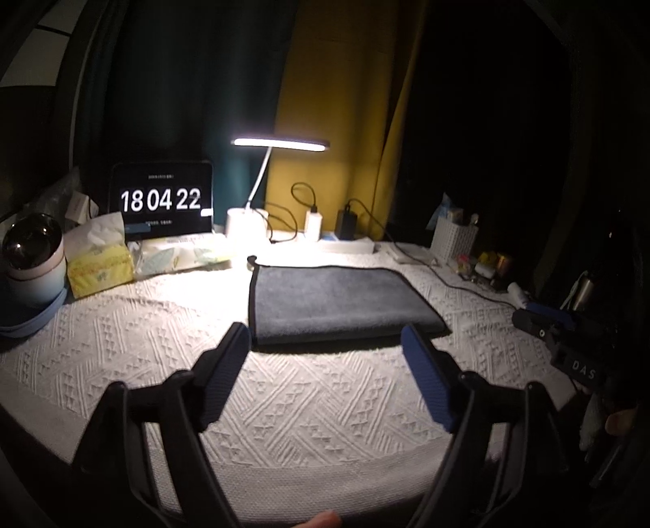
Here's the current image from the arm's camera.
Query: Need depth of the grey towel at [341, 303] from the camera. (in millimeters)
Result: I'd say 389mm.
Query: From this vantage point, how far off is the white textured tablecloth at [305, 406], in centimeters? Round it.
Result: 22cm, roughly.
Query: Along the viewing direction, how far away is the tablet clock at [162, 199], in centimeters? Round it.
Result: 45cm from the camera.
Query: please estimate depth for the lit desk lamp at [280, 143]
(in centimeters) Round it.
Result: 34cm, roughly.
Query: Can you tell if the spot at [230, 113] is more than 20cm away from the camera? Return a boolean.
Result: true
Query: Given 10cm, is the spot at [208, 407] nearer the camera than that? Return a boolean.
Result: true
